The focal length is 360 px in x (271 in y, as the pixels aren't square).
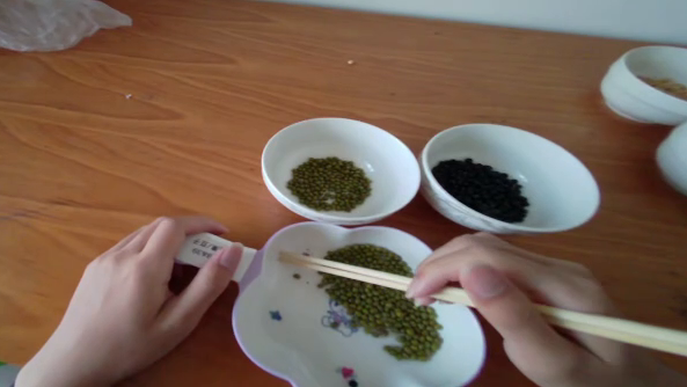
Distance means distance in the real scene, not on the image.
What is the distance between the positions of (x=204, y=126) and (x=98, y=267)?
19.7cm

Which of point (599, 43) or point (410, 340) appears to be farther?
point (599, 43)

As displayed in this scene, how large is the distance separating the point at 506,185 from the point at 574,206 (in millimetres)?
51

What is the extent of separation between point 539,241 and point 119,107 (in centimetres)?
41.2

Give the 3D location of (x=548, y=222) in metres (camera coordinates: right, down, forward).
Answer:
(0.143, 0.024, 0.325)

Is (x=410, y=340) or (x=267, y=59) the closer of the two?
(x=410, y=340)

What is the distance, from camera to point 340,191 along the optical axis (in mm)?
322

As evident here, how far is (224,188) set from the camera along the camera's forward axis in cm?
30.5

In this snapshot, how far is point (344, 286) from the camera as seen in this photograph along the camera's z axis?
284mm

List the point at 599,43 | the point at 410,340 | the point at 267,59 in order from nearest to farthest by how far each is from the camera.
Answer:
the point at 410,340, the point at 267,59, the point at 599,43

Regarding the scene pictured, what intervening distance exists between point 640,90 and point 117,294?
0.503 meters

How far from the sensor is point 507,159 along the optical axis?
34.9 cm

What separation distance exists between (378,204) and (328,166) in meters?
0.060

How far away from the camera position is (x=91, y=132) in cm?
30.0

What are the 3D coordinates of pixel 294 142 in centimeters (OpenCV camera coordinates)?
(-4.0, -5.6, 30.0)

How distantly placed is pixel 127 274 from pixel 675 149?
1.483 feet

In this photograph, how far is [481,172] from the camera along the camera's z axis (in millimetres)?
357

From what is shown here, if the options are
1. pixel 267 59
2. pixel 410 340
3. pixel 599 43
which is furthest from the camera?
pixel 599 43

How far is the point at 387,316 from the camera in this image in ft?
0.923

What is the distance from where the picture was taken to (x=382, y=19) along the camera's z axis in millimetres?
494

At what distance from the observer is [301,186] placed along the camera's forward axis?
1.034ft

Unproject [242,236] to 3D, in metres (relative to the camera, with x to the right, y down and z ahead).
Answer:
(-0.081, 0.046, 0.290)
